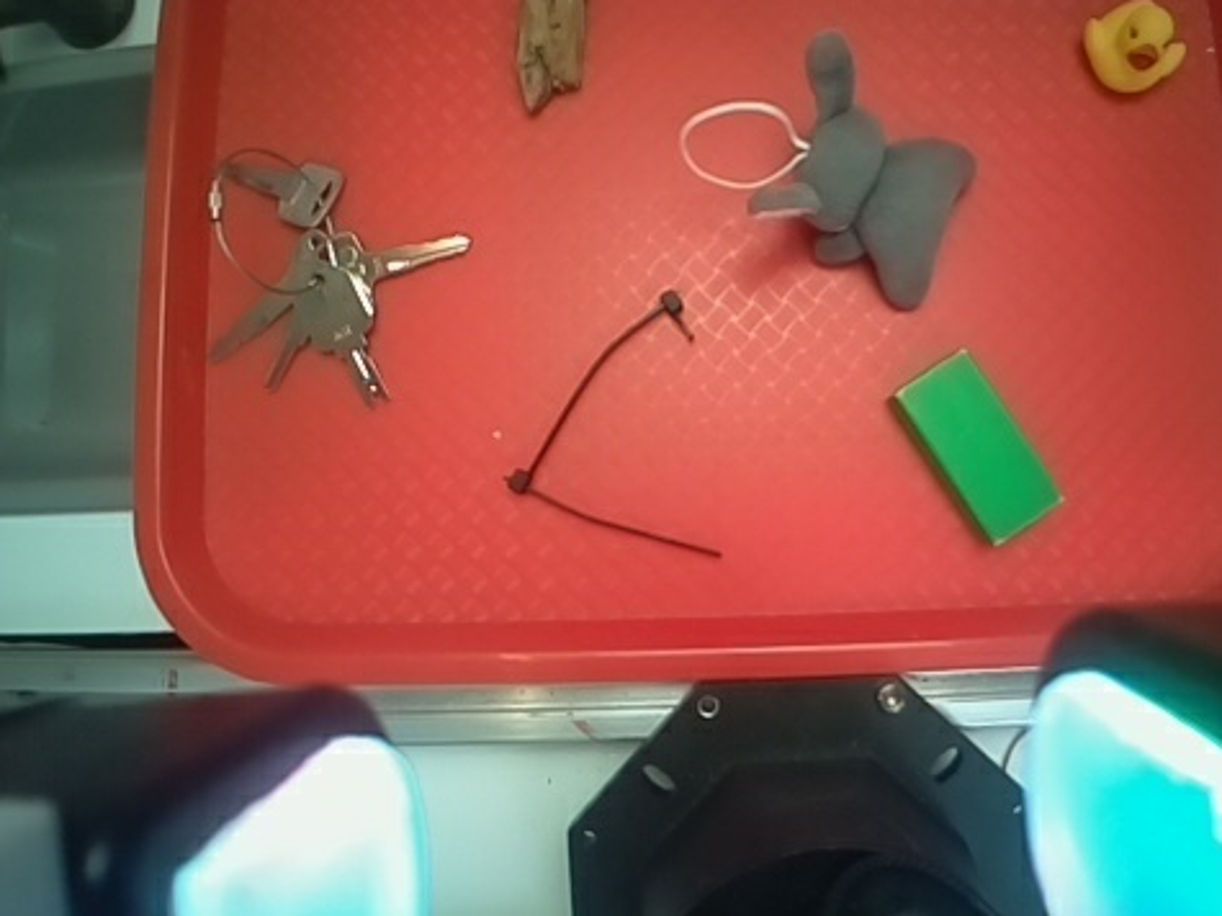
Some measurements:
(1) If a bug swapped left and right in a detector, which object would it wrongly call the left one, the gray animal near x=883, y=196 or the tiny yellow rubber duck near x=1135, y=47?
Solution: The tiny yellow rubber duck
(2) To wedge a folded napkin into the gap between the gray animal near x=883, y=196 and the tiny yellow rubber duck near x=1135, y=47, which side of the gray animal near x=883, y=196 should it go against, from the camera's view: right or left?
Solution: Right
